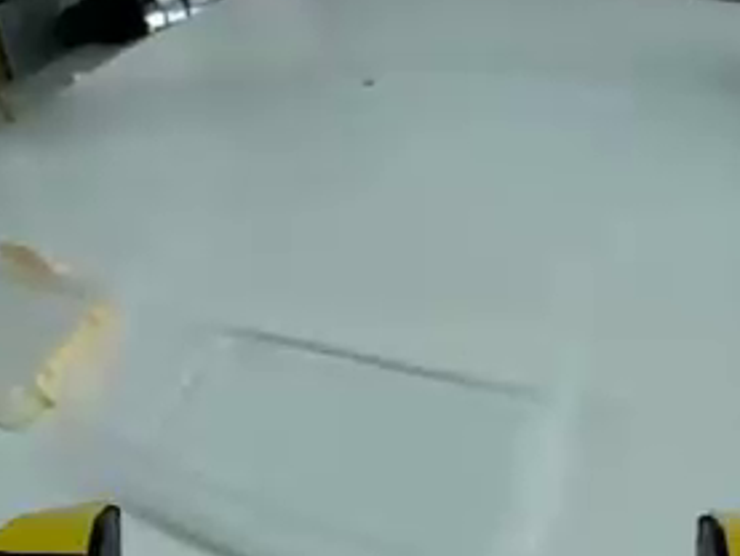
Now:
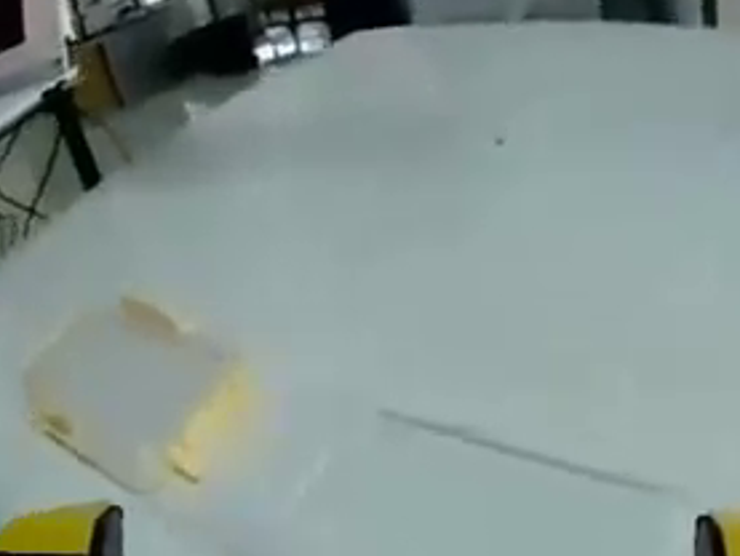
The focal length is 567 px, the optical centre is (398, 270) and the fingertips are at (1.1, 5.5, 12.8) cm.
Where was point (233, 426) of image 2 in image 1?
[98, 355]
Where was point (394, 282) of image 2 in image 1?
[264, 217]
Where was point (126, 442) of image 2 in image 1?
[1, 383]
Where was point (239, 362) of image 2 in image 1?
[105, 296]
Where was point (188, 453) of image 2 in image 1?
[50, 380]
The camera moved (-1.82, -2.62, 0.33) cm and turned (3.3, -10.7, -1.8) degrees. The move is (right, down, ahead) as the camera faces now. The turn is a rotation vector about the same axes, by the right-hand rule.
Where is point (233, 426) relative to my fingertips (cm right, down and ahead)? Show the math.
Match in image 1: (98, 355)
Lens distortion: noticeable, but triangulation still works here
With the camera's turn undone = (98, 355) rotated by (-3.3, 10.7, 1.8) degrees = (218, 374)
Shift in y = 374 - 426 = -52 px
Pixels from centre = 374 - 270 = 104 px
Depth = (focal length · move down - pixels from centre · move ahead) / shift = (567 · (-2.62) - 104 · 0.33) / (-52) = (-1485.54 - 34.32) / (-52) = -1519.86 / (-52) = 29.2 cm
Right of the camera ≈ -9.0 cm
Down from the camera ≈ 8.5 cm
Offset = (right, down, depth) - fingertips = (-9.0, 8.5, 29.2) - (1.1, 5.5, 12.8) = (-10.1, 3.0, 16.4) cm
Would the fingertips close on that exact spot? no
